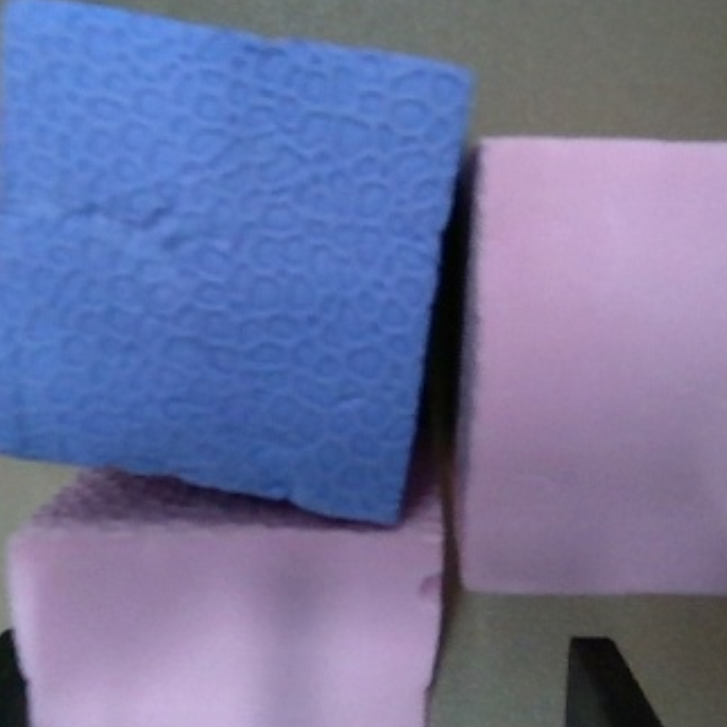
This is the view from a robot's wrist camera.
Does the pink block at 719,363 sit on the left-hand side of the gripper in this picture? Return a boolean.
false
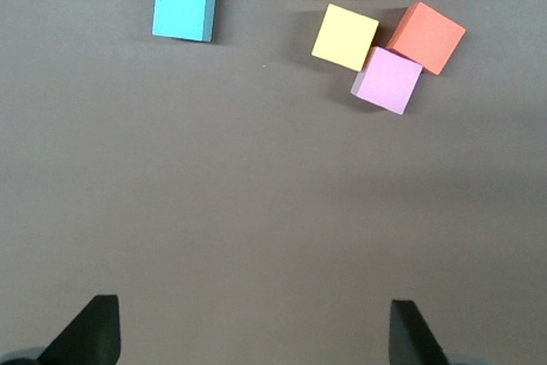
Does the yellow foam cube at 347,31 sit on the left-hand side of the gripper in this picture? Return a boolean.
false
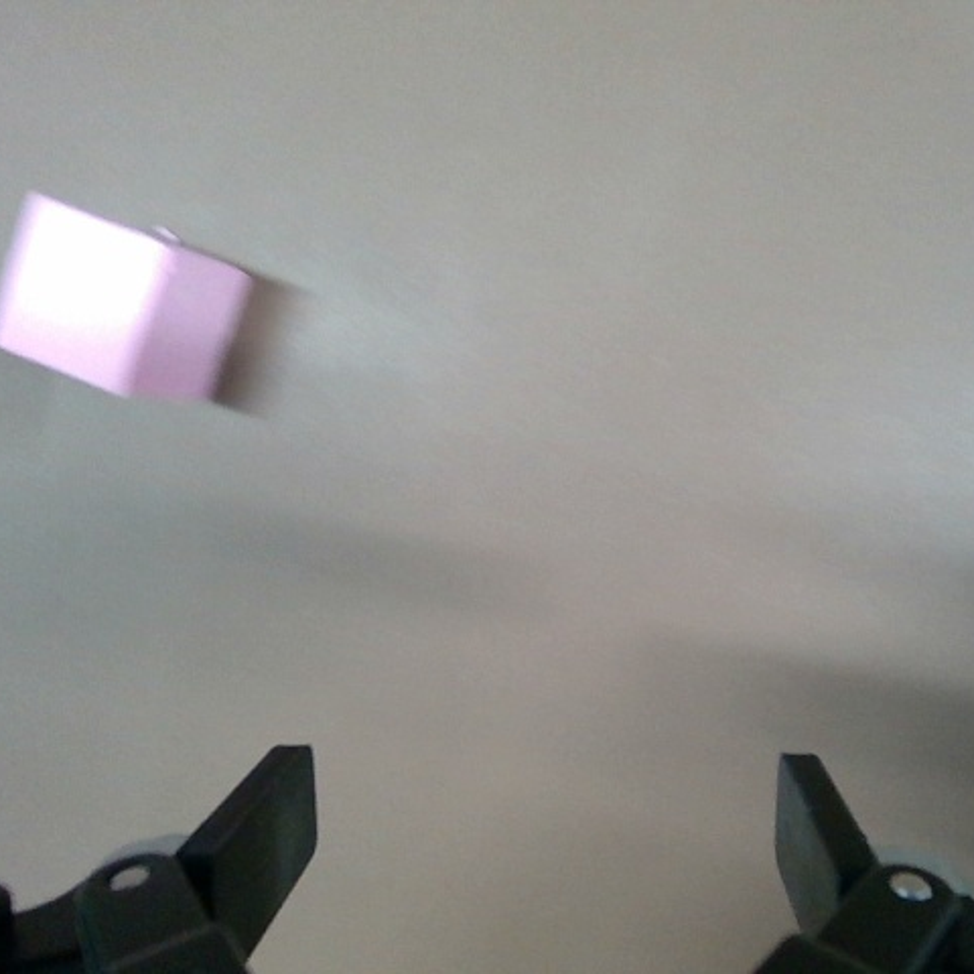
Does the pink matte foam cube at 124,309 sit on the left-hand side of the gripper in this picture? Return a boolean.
true
